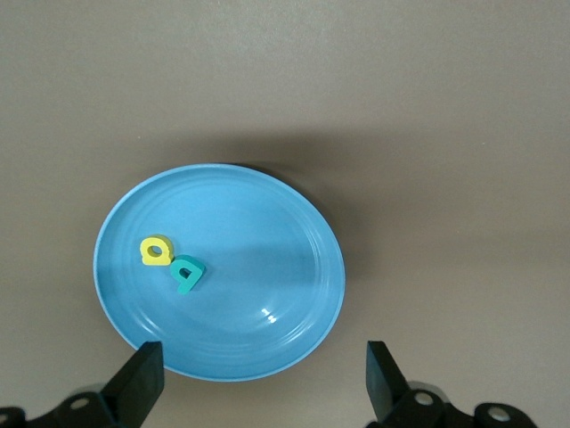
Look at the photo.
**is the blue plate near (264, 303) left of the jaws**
yes

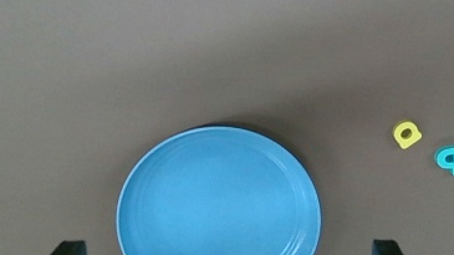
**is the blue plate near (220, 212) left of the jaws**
yes

